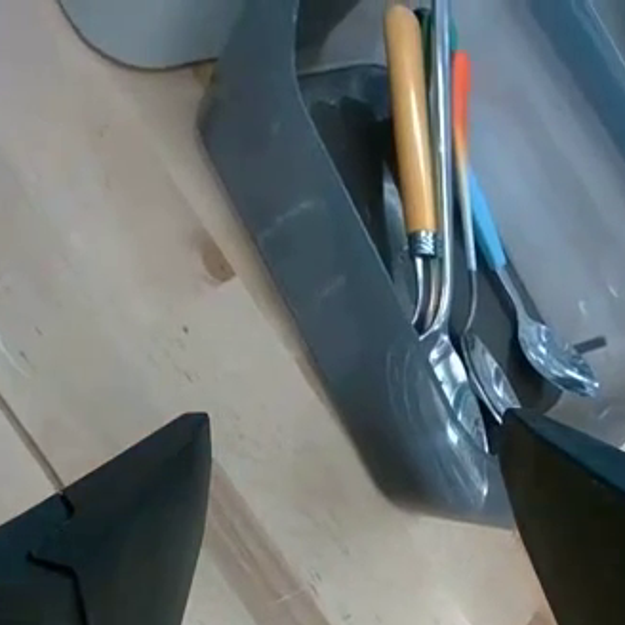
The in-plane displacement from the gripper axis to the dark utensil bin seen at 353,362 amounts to 0.3 centimetres right and 2.3 centimetres down.
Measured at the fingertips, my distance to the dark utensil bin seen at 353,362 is 9.5 centimetres.
